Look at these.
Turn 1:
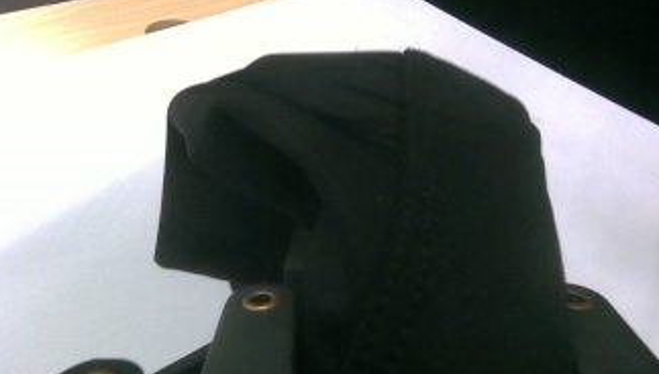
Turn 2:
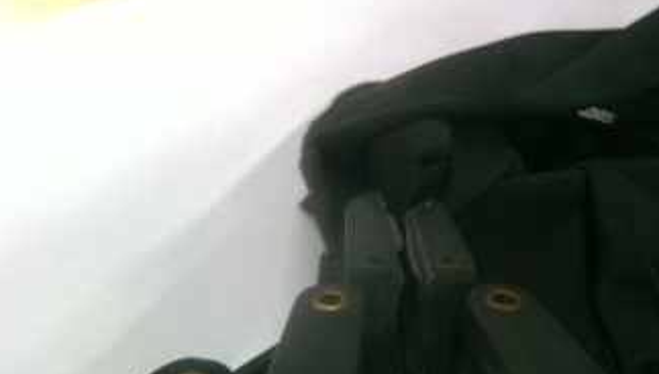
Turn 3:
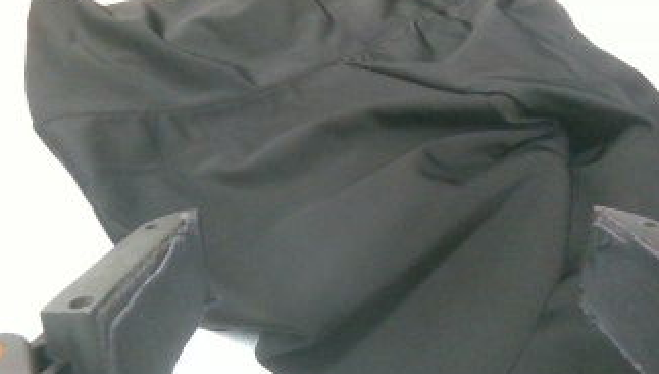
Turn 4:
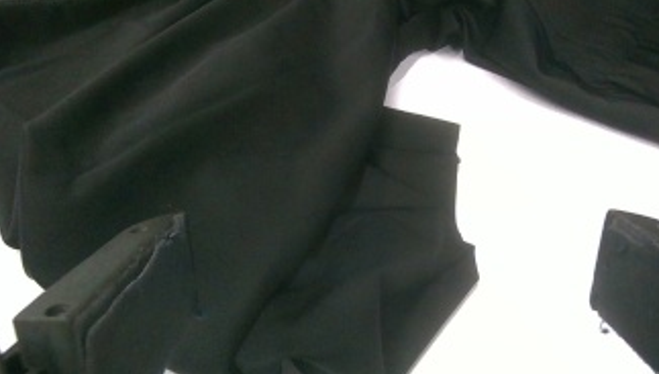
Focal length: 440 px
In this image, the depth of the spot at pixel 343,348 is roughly 13 cm.
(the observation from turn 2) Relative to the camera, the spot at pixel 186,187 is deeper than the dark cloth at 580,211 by 3 cm.
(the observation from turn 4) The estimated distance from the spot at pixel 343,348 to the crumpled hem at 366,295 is 2 cm.
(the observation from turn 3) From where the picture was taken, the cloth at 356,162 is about 20 cm away.
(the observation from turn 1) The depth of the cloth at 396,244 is 7 cm.
